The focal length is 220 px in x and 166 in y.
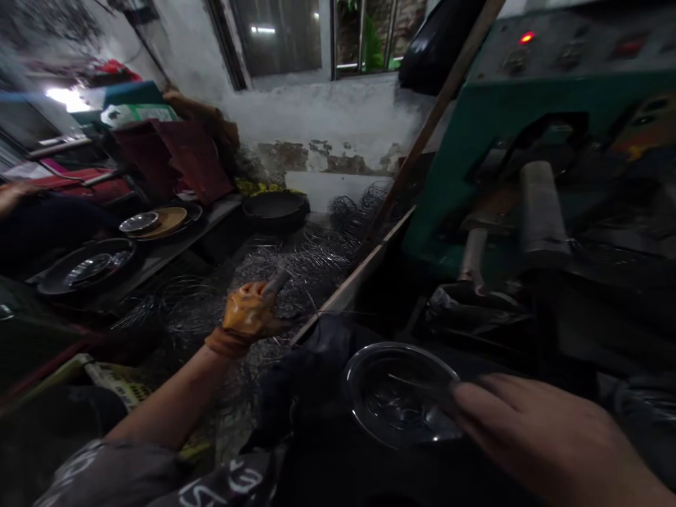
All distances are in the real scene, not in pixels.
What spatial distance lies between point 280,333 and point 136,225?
1.178m

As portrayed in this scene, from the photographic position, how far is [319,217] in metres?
1.640

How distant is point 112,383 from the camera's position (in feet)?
1.995

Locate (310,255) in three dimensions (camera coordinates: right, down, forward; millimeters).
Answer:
(-140, 13, 1083)

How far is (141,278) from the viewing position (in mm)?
889

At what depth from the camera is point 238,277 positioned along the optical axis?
1.285 m

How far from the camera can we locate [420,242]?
0.863 metres

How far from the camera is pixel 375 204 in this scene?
3.836ft

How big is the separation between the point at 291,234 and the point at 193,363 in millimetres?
1091

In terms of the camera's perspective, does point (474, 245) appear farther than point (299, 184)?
No

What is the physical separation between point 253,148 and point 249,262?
3.385 feet

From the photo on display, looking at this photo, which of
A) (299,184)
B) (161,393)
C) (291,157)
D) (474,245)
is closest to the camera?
(161,393)

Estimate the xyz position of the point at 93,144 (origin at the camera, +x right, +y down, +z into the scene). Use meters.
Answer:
(-1.393, -0.831, 1.057)

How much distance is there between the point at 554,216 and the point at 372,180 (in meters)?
1.205

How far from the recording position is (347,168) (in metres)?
1.398

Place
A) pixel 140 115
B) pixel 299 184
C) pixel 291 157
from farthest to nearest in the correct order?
pixel 299 184 > pixel 291 157 > pixel 140 115

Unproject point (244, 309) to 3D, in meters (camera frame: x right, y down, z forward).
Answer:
(-0.151, 0.120, 0.332)

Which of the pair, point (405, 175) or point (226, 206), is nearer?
point (405, 175)

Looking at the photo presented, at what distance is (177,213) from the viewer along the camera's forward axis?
43.26 inches

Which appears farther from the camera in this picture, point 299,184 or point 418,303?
point 299,184

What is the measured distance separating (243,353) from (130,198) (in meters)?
2.173

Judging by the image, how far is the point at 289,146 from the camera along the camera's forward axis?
1353 millimetres

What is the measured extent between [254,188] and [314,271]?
104.7 cm
